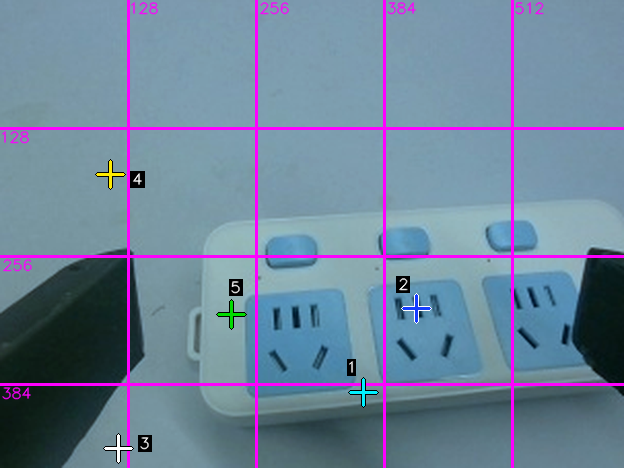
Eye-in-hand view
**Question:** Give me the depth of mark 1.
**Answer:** In camera coordinates, mark 1 has a depth of 13.9 centimetres.

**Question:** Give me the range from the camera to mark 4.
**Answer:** Relative to the camera, mark 4 sits at a depth of 21.7 centimetres.

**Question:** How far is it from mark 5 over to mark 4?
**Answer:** Measured in 3D, the distance from mark 5 to mark 4 is 11.1 centimetres.

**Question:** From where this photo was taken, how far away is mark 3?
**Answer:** Mark 3 has a depth from the camera of 15.6 centimetres.

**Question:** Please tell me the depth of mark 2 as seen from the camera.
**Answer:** The camera is separated from mark 2 by 15.4 centimetres.

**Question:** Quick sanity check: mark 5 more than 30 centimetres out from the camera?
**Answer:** nope

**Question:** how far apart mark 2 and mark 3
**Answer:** As the crow flies, mark 2 to mark 3 is 11.5 centimetres.

